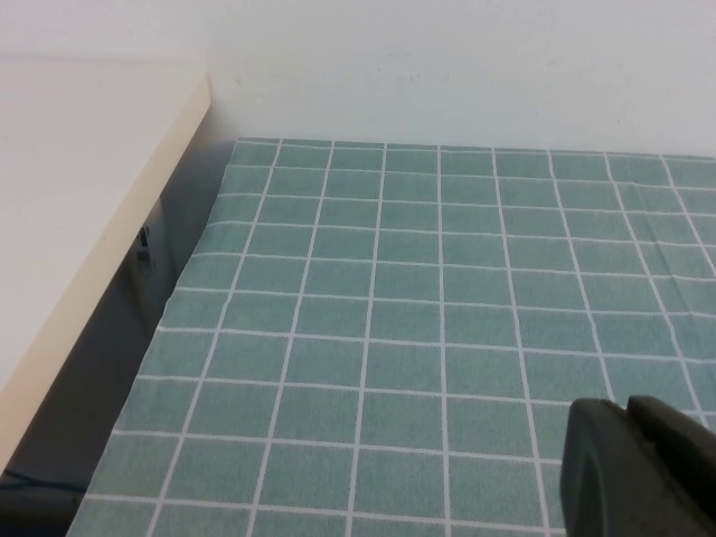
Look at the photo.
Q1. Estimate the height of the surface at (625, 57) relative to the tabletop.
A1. Its height is 84 mm.

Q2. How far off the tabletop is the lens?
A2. The camera is at 302 mm.

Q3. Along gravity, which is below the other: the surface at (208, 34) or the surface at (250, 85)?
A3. It's the surface at (250, 85).

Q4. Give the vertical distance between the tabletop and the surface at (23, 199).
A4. Its height is 59 mm.

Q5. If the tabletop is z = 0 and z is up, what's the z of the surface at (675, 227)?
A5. It's 0 mm up.

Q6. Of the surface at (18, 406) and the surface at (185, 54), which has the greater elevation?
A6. It's the surface at (185, 54).

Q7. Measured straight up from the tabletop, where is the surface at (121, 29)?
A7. Its height is 89 mm.

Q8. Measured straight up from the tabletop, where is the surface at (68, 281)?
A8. Its height is 58 mm.

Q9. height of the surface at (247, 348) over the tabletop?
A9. Its height is 0 mm.

